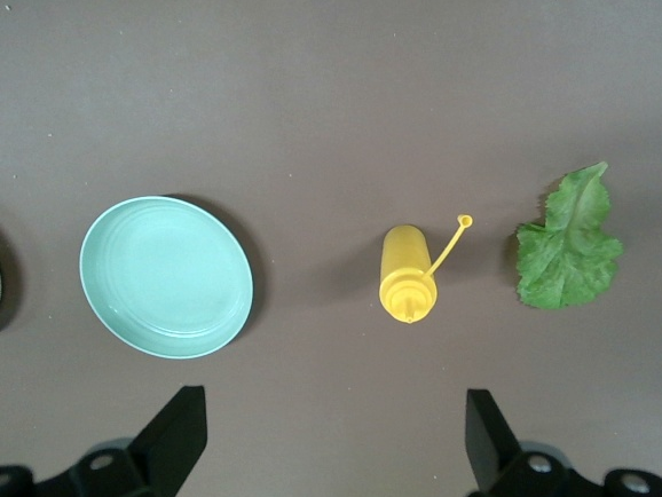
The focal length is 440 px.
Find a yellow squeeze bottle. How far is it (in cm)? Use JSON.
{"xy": [408, 290], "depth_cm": 35.6}
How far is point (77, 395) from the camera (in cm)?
58.2
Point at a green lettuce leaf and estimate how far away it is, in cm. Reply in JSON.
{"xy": [566, 265], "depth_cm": 48.9}
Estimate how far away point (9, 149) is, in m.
0.49
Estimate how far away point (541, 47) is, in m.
0.43
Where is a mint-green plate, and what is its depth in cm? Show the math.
Position in the image: (166, 275)
Opposite edges: (103, 214), (229, 340)
Apparent size = sqrt((229 - 103)**2 + (340 - 214)**2) = 178 px
True size ~ 19.7 cm
Distance = focal length * true size / apparent size = 440 * 19.7 / 178 = 48.7 cm
